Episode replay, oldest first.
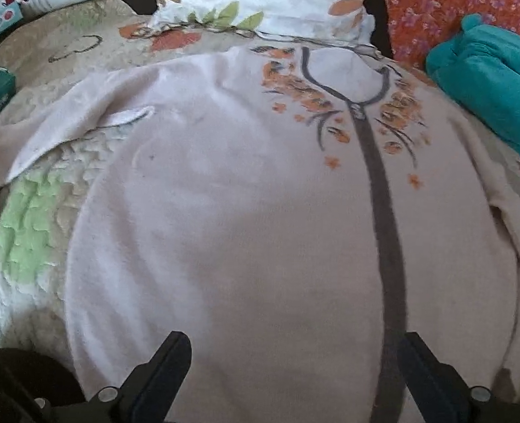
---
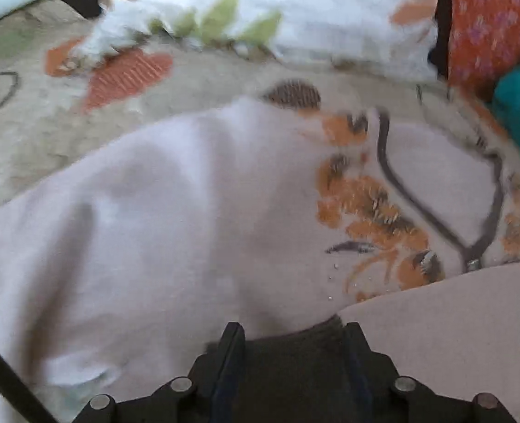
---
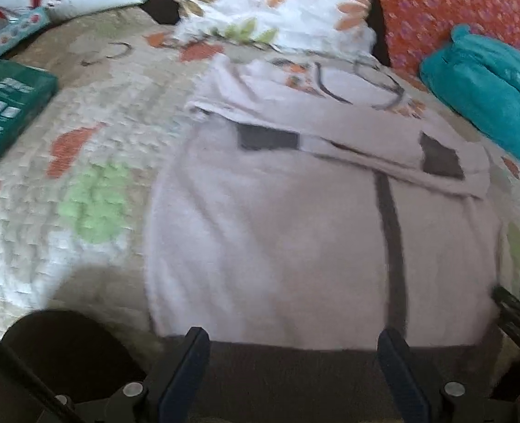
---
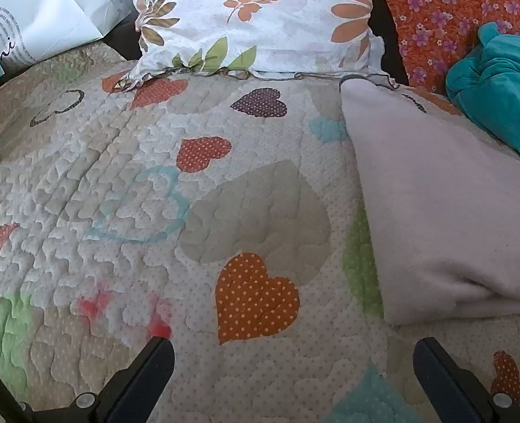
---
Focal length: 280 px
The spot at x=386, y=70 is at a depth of 46.0cm.
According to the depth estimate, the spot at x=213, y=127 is 31.3cm from the camera.
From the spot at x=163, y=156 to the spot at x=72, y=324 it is 18.5cm.
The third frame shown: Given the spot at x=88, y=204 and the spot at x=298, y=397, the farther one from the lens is the spot at x=88, y=204.
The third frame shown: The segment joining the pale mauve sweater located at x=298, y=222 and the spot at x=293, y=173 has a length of 6.3cm.
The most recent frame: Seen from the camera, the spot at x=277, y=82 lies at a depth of 38.7cm.
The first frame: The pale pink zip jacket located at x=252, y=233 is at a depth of 18.6cm.
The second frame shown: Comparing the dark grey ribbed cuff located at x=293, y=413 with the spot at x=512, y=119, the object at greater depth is the spot at x=512, y=119.
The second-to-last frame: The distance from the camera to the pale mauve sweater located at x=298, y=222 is 24.8cm.
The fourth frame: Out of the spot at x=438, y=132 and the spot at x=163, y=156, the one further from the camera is the spot at x=163, y=156.
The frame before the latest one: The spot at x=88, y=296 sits 19.7cm from the camera.
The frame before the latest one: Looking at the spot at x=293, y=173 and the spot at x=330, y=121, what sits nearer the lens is the spot at x=293, y=173.
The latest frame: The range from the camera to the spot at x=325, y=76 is 39.9cm.
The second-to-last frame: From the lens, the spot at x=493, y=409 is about 4.5cm away.
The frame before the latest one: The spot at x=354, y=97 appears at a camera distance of 41.6cm.
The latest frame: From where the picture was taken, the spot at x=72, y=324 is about 14.6cm away.
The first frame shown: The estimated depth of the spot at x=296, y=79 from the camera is 34.2cm.
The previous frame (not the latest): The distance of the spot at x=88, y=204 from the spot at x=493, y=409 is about 31.1cm.
